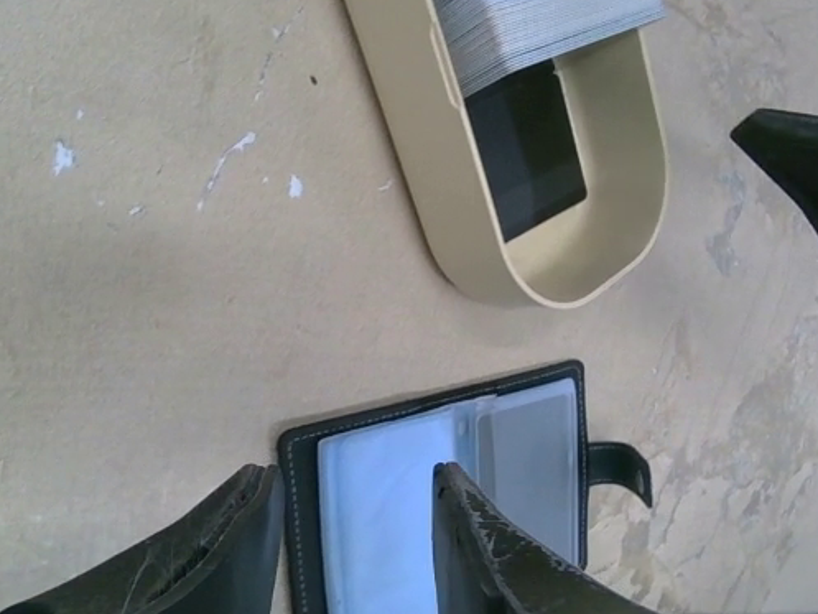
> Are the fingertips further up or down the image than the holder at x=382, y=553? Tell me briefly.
The fingertips are further up in the image.
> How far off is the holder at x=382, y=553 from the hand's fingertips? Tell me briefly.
About 4.7 inches.
